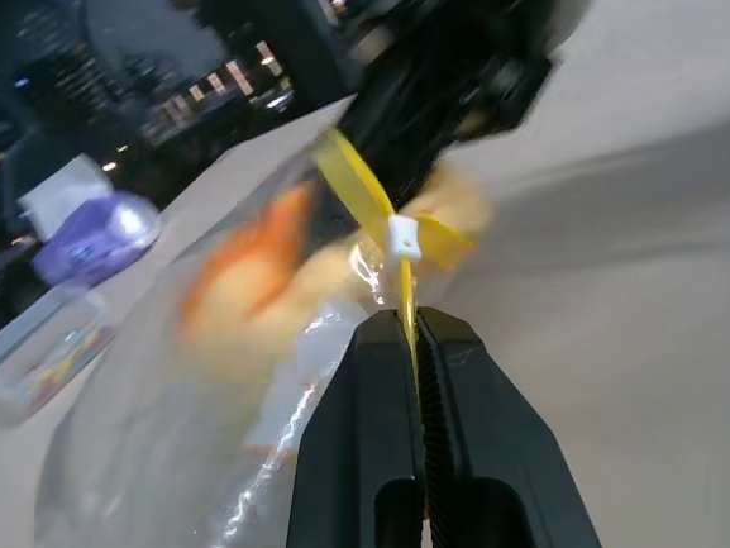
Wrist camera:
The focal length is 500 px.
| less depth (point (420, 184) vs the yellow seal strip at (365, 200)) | the yellow seal strip at (365, 200) |
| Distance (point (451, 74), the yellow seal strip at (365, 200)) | 5 cm |
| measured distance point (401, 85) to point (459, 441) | 10 cm |
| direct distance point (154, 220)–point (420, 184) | 54 cm |
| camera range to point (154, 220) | 61 cm |
